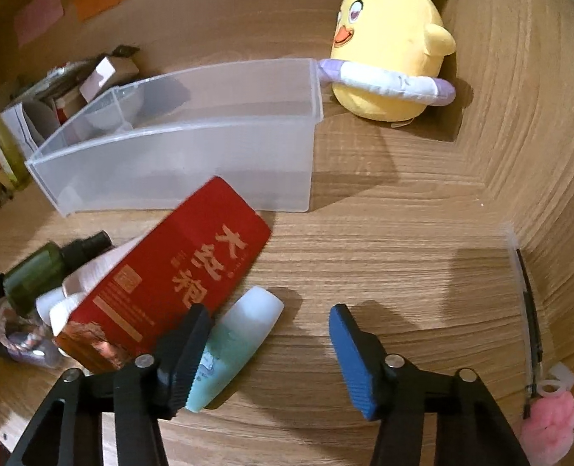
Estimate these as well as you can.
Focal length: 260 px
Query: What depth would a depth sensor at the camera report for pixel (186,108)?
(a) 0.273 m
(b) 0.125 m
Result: a
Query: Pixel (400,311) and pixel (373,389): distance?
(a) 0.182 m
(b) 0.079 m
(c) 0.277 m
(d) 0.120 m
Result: b
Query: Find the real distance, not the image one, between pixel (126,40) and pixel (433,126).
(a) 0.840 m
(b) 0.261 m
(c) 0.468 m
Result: c
